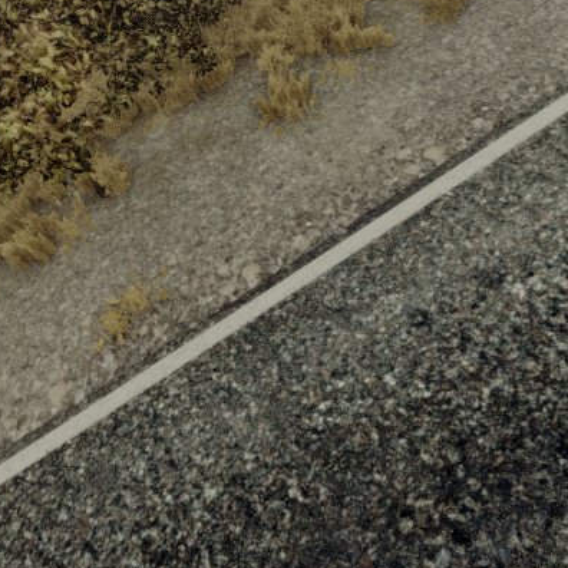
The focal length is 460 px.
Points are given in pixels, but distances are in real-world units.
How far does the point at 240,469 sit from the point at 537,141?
3.38 metres

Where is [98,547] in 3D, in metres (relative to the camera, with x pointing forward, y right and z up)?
(3.06, -1.21, -1.68)

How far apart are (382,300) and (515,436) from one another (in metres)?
1.12

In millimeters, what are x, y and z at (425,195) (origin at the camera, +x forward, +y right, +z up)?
(3858, 1142, 746)

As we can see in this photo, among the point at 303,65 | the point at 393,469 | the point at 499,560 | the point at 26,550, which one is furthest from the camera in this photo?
the point at 303,65

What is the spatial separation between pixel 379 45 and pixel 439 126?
5.37ft

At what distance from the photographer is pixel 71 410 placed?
12.3 feet

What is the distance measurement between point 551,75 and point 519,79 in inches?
9.7

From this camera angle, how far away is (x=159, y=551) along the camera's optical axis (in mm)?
2957

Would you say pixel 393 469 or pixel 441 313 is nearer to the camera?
pixel 393 469

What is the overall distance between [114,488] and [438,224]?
3045 millimetres

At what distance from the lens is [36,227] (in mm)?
4818

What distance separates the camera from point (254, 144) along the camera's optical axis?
196 inches

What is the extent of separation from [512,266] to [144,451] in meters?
2.86

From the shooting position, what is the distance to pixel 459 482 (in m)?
2.76

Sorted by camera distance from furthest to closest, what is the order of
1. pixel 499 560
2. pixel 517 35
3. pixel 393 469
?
pixel 517 35
pixel 393 469
pixel 499 560

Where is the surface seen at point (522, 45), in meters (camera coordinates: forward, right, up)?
(4.67, 2.39, 2.43)

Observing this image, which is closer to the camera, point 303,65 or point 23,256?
point 23,256

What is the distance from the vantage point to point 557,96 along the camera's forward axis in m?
4.06

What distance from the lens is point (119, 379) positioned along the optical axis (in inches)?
149

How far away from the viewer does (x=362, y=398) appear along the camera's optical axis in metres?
3.12

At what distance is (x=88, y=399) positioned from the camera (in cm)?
377
